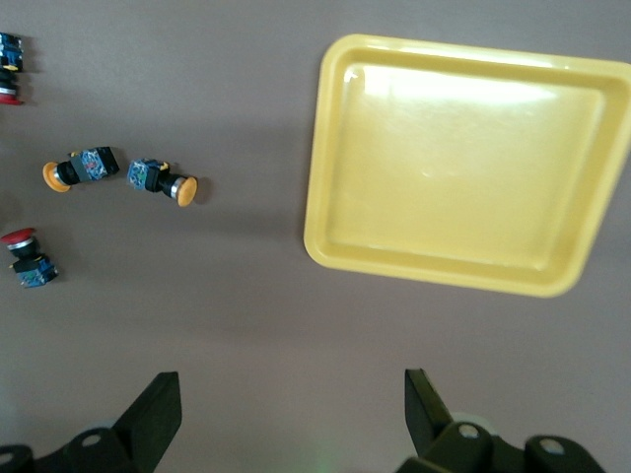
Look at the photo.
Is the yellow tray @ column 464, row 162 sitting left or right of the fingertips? right
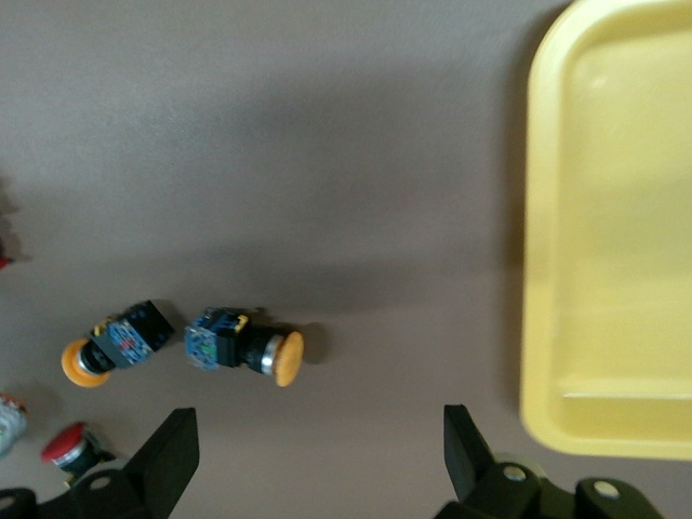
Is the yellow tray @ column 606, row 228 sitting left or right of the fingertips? right
